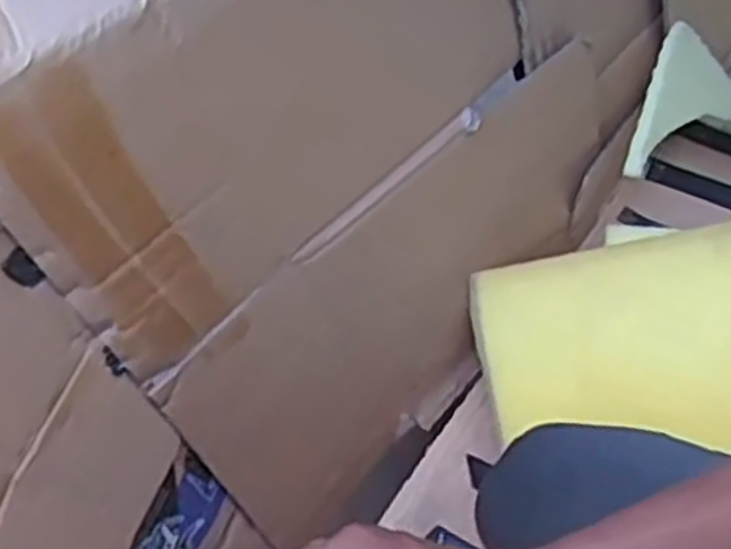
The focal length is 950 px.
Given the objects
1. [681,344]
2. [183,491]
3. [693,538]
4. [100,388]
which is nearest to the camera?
[693,538]

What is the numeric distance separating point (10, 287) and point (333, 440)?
1.107 ft

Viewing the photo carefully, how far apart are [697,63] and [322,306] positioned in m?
0.448

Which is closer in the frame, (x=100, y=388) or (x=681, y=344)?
(x=100, y=388)

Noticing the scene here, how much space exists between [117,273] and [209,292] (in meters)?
0.071

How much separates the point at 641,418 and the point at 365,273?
32.3 centimetres

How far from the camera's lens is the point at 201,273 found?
638mm

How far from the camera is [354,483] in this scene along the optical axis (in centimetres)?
84.5

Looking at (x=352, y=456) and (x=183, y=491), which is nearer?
(x=183, y=491)

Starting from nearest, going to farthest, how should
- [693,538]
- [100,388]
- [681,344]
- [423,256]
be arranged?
[693,538] < [100,388] < [423,256] < [681,344]

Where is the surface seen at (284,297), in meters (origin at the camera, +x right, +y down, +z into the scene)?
(-0.059, 0.016, 0.724)

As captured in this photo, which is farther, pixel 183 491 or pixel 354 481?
pixel 354 481

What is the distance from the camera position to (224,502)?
2.422 feet

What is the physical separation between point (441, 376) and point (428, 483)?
0.097 m

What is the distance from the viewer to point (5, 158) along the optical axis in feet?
1.685

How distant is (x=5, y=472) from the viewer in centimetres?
55.5

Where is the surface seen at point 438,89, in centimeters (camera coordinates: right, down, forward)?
(6.1, -15.4, 77.2)

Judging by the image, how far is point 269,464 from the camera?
0.783 metres

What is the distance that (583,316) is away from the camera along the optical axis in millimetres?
842

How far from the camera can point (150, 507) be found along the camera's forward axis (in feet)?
2.213

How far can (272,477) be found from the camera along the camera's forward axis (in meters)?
0.789

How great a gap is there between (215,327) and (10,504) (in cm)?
16.9

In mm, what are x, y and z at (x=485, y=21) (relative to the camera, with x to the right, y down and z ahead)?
(95, -200, 729)
